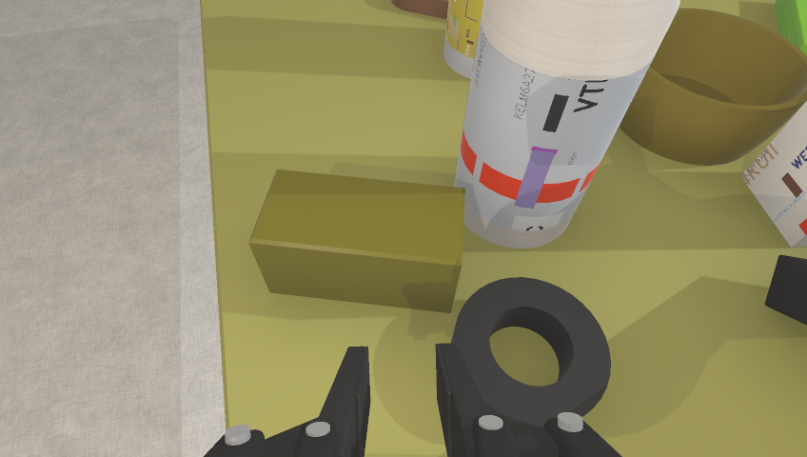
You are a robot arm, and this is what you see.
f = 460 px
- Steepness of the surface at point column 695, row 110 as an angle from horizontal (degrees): 89°
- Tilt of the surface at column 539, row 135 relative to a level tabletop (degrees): 90°
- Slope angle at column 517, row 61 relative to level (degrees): 89°
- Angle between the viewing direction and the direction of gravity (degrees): 37°
